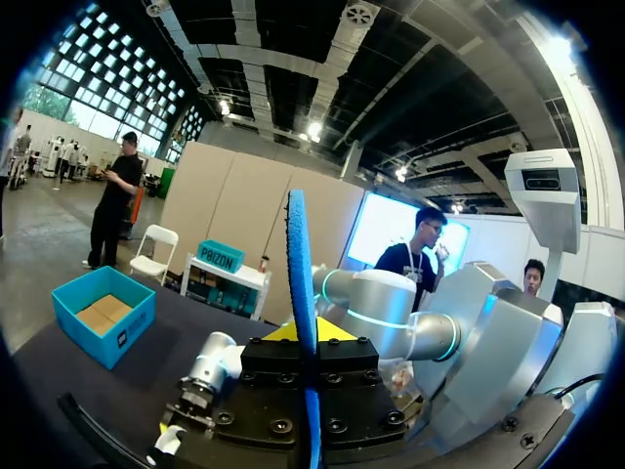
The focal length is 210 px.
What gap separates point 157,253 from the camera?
7.070ft

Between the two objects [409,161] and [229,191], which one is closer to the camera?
[229,191]

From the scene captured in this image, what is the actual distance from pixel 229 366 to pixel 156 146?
795.8 centimetres

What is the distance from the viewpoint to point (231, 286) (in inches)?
69.86

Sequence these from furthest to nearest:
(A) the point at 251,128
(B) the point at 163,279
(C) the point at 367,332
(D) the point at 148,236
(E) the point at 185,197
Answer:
(A) the point at 251,128 > (E) the point at 185,197 > (D) the point at 148,236 > (B) the point at 163,279 > (C) the point at 367,332

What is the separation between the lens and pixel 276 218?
7.233 ft

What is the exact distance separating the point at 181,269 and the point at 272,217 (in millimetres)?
1351

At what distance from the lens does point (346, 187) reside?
214.1 centimetres

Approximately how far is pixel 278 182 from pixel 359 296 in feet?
6.618

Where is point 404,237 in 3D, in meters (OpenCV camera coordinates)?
(0.854, -0.013, 1.747)

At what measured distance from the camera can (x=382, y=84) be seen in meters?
3.106

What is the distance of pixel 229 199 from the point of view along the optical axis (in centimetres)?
219.3

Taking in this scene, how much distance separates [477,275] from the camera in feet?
1.244

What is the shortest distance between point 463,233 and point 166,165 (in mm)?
8044

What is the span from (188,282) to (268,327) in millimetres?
1132

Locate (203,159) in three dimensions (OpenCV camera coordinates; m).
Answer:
(-1.314, -0.974, 2.152)

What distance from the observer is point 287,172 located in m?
2.176

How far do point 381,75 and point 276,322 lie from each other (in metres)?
4.521

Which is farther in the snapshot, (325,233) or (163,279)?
(325,233)

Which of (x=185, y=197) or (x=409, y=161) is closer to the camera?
(x=185, y=197)

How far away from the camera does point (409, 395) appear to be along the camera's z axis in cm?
160.6

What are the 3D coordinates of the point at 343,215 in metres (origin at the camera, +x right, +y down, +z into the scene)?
(0.343, -0.253, 2.166)

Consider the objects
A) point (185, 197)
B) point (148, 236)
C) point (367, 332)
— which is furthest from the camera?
point (185, 197)
